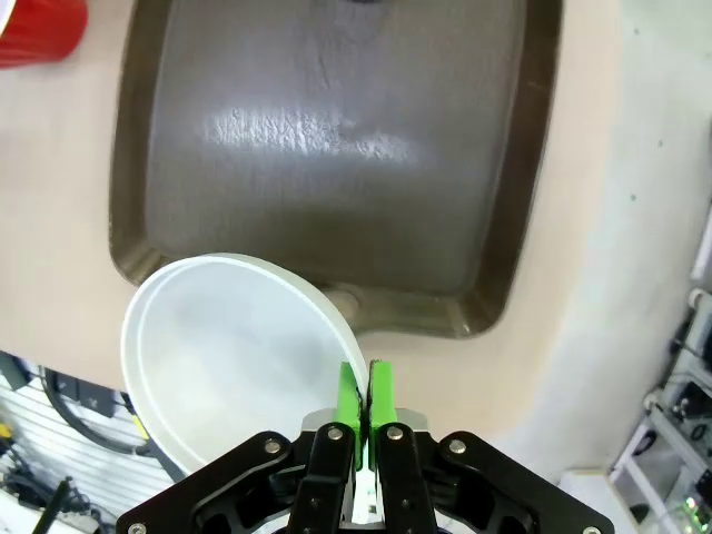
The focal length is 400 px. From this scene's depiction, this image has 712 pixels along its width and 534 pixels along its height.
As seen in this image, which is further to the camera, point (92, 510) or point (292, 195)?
point (92, 510)

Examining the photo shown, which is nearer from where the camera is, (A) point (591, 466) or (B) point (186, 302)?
(B) point (186, 302)

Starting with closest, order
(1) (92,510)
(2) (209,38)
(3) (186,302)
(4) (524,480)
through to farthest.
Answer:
1. (4) (524,480)
2. (3) (186,302)
3. (2) (209,38)
4. (1) (92,510)

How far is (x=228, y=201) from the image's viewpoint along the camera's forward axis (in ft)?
0.879

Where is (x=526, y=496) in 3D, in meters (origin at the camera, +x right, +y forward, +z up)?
(0.038, 0.077, -0.050)

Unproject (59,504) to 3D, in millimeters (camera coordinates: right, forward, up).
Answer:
(-487, 441, -369)

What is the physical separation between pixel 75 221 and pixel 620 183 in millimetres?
1467

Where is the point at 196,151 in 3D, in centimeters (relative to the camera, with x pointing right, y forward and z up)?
(-11.5, 25.6, 8.6)

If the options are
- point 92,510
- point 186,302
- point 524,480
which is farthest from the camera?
point 92,510

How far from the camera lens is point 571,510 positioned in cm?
7.0

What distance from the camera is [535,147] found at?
0.786 ft

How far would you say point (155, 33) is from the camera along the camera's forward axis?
0.721ft

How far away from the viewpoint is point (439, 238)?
28.0cm

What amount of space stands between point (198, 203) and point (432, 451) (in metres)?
0.236

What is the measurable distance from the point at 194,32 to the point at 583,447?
2029mm

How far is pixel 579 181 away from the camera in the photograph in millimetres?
269

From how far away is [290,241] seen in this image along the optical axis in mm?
279

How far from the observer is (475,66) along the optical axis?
9.47 inches

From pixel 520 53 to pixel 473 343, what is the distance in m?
0.222

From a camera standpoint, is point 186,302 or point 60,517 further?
point 60,517

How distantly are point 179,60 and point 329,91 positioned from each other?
110mm

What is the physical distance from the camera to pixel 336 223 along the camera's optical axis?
0.275 meters

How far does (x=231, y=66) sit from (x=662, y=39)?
1.560 metres
